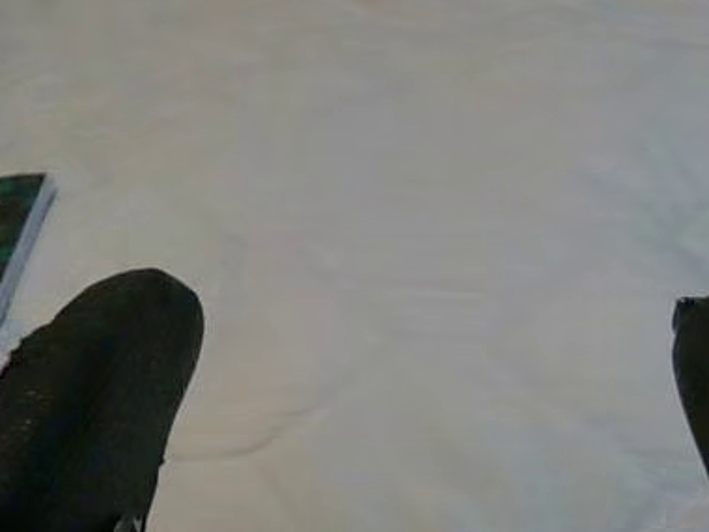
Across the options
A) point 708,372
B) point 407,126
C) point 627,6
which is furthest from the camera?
point 627,6

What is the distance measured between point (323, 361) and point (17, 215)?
0.736 feet

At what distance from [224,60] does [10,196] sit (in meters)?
0.218

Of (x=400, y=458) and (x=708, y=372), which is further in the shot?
(x=400, y=458)

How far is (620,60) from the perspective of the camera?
512 mm

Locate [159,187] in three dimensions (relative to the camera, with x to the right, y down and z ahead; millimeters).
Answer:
(-119, -48, 472)

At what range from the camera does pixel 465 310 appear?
35.2cm

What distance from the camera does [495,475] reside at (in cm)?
29.1

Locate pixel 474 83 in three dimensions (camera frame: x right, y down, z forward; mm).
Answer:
(82, -124, 518)

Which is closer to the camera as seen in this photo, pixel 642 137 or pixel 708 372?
pixel 708 372

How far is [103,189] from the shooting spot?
481 millimetres

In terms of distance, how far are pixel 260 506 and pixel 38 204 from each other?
25.8 cm

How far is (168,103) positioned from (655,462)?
16.54 inches

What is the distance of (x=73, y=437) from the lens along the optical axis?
6.7 centimetres

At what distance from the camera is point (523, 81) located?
510mm

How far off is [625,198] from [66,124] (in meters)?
0.393

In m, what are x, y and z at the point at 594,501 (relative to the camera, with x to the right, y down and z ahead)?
(0.088, 0.086, 0.279)

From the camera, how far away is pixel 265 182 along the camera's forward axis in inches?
18.14

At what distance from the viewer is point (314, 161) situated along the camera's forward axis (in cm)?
47.0

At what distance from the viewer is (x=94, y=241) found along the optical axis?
1.434 feet

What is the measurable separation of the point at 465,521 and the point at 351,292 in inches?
5.05

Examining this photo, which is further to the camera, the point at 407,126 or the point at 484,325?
the point at 407,126

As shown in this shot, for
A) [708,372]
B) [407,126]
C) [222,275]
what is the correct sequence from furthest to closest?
[407,126] > [222,275] > [708,372]
